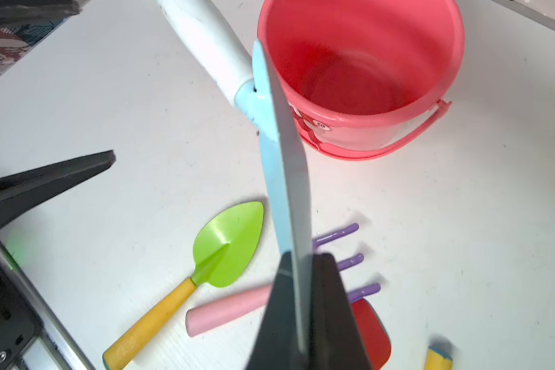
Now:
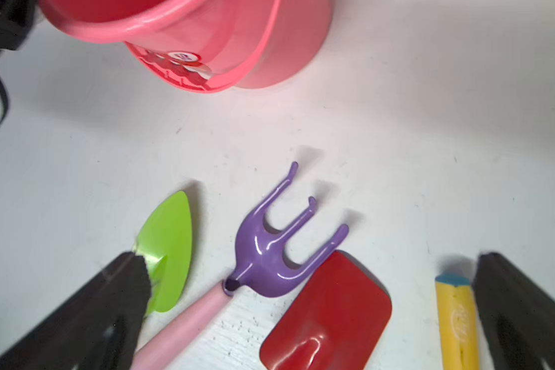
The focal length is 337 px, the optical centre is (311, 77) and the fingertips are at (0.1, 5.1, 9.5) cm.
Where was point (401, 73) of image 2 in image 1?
[444, 194]
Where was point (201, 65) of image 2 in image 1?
[321, 131]
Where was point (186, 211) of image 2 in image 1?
[260, 219]
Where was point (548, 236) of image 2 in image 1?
[506, 349]
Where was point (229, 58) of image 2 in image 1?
[340, 135]
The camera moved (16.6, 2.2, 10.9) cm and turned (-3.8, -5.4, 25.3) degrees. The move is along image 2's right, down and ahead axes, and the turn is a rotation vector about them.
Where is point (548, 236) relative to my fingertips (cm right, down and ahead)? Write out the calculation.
Match in image 1: (506, 349)
Lens distortion: small, but non-square pixels can throw off triangulation
Depth by eye: about 24.4 cm
Right of the camera: about 17.2 cm
Down from the camera: about 10.8 cm
From the fingertips = (right, down, depth) - fingertips = (17.2, 10.8, 24.4) - (0.1, 5.1, 9.5) = (17.1, 5.7, 14.9) cm
If I closed now, would that point be between the fingertips? no
